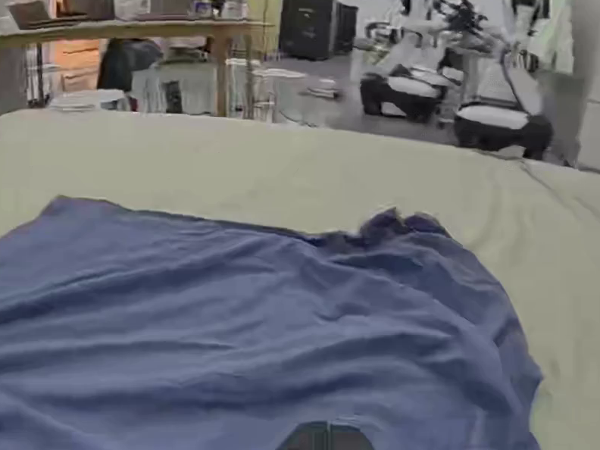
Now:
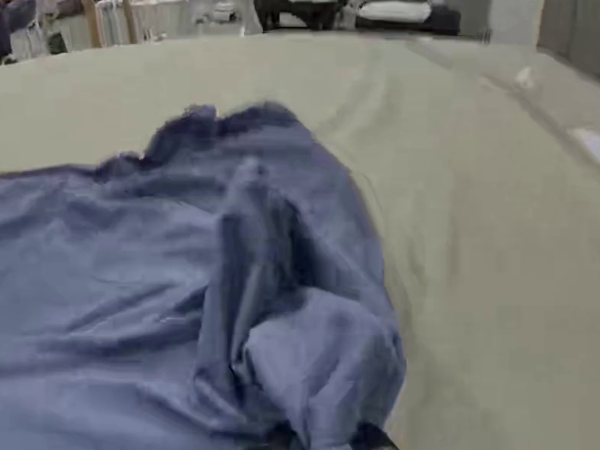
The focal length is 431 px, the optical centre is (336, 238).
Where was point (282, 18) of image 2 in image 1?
[385, 106]
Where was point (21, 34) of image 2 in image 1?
[141, 74]
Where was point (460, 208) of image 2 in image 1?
[580, 327]
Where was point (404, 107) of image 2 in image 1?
[532, 234]
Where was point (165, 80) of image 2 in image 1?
[329, 171]
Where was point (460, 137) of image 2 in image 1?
[577, 268]
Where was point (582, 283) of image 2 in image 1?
out of view
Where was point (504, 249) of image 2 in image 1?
out of view
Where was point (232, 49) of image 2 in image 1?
[375, 151]
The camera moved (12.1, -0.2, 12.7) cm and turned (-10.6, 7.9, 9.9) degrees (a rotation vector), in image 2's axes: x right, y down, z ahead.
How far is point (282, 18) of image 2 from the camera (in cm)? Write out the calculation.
Same point in image 1: (385, 106)
Lens distortion: too large to triangulate
Estimated depth ~ 329.1 cm
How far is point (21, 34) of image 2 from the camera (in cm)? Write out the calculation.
Same point in image 1: (141, 74)
Lens distortion: too large to triangulate
Estimated depth ~ 205.8 cm
